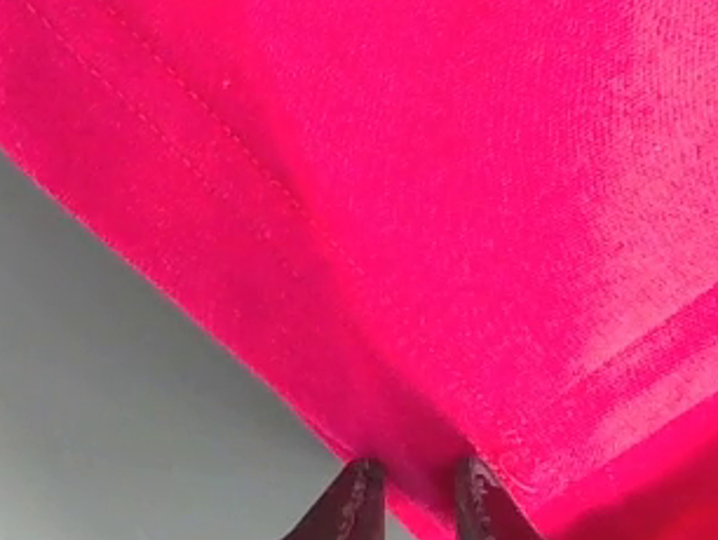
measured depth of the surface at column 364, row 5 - 12.1 cm
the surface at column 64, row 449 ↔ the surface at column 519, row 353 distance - 7.7 cm
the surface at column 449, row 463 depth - 15.0 cm
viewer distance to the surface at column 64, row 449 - 15.3 cm
